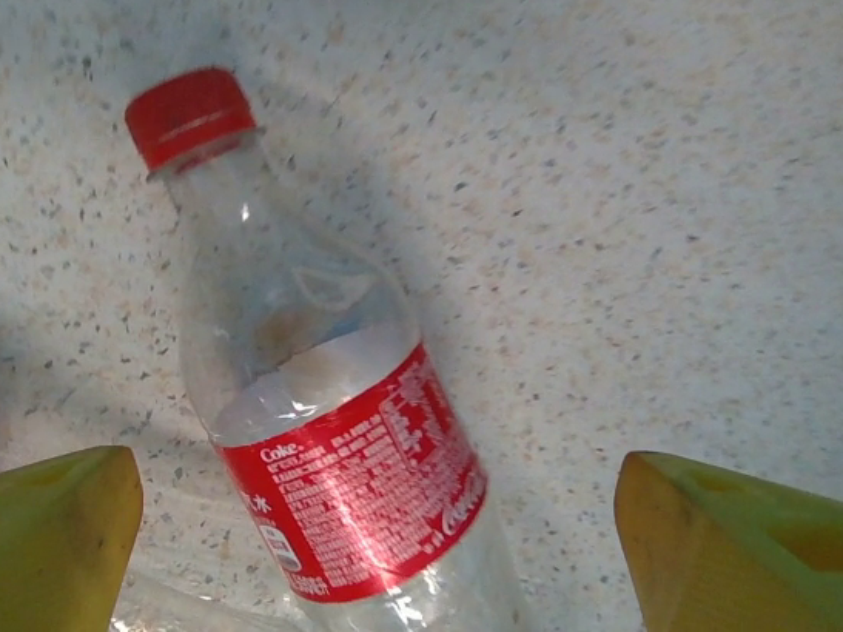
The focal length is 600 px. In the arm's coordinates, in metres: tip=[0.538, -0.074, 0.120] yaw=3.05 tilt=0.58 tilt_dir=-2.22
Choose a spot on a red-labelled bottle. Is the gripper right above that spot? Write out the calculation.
Red-labelled bottle: pixel (322, 404)
Spot straight below the gripper: (315, 417)
Gap right in the image ≈ 0.002 m
Gap up in the image ≈ 0.003 m
Image right, in the arm's axes = (cos(yaw), sin(yaw)) = (cos(3.05), sin(3.05)) = (-0.996, 0.091)
Image up, in the arm's axes = (-sin(yaw), cos(yaw)) = (-0.091, -0.996)
Move = gap right × image right + gap up × image up = 0.002 × (-0.996, 0.091) + 0.003 × (-0.091, -0.996) = (-0.002, -0.003) m
Goal = tip + move = (0.538, -0.074) + (-0.002, -0.003) = (0.536, -0.077) m
Length of the move = √((-0.002)² + (-0.003)²) = 0.004 m
Lined up (within 0.02 m)? 0.004 < 0.02, so yes
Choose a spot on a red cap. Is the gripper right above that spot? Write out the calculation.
Red cap: pixel (194, 108)
Spot straight below the gripper: (315, 417)
Gap right in the image ≈ -0.025 m
Gap up in the image ≈ 0.071 m
Image right, in the arm's axes = (cos(yaw), sin(yaw)) = (cos(3.05), sin(3.05)) = (-0.996, 0.091)
Image up, in the arm's axes = (-sin(yaw), cos(yaw)) = (-0.091, -0.996)
Move = gap right × image right + gap up × image up = -0.025 × (-0.996, 0.091) + 0.071 × (-0.091, -0.996) = (0.018, -0.073) m
Goal = tip + move = (0.538, -0.074) + (0.018, -0.073) = (0.556, -0.147) m
Length of the move = √(0.018² + (-0.073)²) = 0.075 m
Lined up (within 0.02 m)? 0.075 ≥ 0.02, so no
